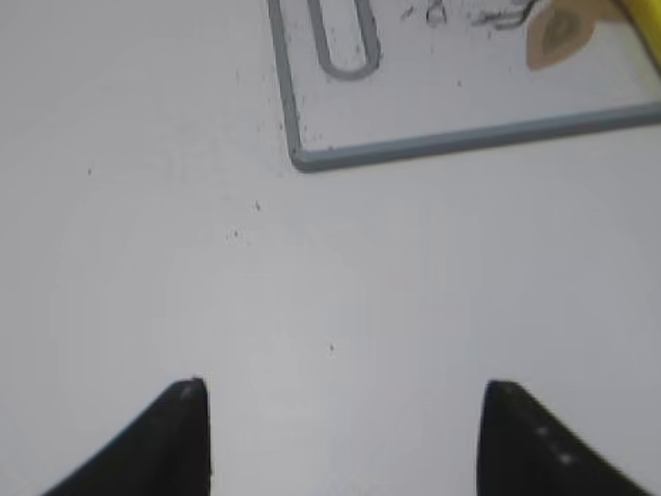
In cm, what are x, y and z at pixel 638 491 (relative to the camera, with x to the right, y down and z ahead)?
(3.6, 2.9, 8.3)

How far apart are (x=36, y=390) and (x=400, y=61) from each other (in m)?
0.29

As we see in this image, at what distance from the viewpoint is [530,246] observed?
400 mm

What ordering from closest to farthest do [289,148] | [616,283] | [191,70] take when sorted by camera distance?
[616,283]
[289,148]
[191,70]

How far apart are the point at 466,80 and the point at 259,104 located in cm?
13.3

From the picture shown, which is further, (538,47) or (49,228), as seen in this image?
(538,47)

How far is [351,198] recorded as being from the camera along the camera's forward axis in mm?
417

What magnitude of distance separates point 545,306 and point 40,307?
0.917 feet

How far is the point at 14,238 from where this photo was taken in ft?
1.34

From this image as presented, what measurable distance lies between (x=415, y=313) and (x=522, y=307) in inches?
2.31

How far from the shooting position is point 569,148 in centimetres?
42.9

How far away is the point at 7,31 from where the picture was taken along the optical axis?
476 millimetres

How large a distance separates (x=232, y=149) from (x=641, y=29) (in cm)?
27.0

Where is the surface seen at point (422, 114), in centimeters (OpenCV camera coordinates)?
(5.7, -8.3, 43.4)

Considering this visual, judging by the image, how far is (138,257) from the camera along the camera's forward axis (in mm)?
403

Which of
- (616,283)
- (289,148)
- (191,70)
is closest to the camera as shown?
(616,283)

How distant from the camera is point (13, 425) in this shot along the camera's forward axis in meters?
0.36

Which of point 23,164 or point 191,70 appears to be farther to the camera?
point 191,70

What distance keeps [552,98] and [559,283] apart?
122mm

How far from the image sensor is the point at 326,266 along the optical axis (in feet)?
1.31

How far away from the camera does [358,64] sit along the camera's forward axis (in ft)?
1.49

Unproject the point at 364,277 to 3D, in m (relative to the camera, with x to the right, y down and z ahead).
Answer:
(0.019, 0.017, 0.394)

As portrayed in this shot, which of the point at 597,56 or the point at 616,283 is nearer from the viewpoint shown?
the point at 616,283
